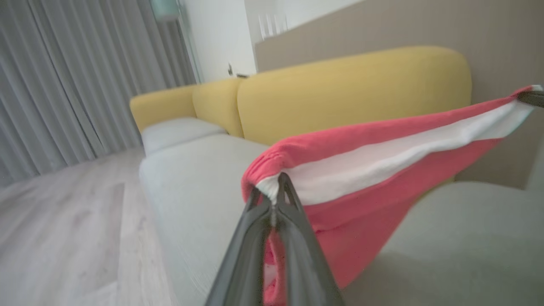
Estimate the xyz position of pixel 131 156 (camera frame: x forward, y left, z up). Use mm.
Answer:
(2429, 1668, 70)

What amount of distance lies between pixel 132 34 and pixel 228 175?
302.3 cm

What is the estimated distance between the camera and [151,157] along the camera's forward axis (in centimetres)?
110.4

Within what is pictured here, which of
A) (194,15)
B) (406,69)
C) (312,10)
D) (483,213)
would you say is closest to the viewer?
(483,213)

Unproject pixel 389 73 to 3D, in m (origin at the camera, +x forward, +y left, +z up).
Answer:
(0.543, -0.311, 0.237)

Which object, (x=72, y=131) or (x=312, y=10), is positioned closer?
(x=312, y=10)

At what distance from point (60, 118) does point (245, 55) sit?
248.8 cm

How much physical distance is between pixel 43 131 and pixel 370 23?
137.18 inches

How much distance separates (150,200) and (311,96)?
716 mm

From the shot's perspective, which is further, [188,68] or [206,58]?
[188,68]

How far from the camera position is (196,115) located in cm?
233.8

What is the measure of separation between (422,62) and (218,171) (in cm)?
68.2

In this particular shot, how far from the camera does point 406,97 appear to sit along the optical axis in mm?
514

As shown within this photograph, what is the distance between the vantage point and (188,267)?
422 millimetres

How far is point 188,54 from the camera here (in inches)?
117.91

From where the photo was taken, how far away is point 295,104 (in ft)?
2.85

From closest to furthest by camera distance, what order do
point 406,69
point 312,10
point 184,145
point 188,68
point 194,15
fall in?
point 406,69 < point 184,145 < point 312,10 < point 194,15 < point 188,68

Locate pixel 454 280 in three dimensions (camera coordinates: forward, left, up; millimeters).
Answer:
(272, -252, -164)

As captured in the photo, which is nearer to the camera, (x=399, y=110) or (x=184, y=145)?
(x=399, y=110)

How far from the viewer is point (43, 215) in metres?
1.42

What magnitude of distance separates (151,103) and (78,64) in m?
1.18

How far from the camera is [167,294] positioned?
72.2cm

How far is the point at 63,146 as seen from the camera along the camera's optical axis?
2.47 metres
